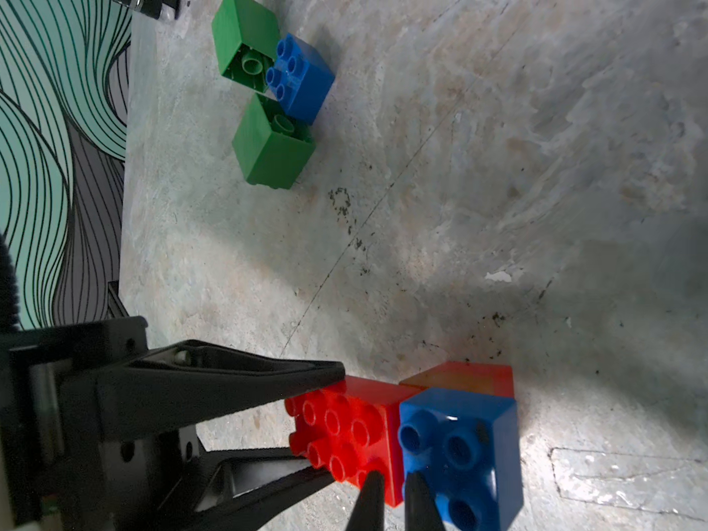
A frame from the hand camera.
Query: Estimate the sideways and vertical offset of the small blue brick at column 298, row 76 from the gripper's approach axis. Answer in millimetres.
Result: left: 53 millimetres, up: 107 millimetres
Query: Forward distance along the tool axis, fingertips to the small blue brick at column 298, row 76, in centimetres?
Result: roughly 17 centimetres
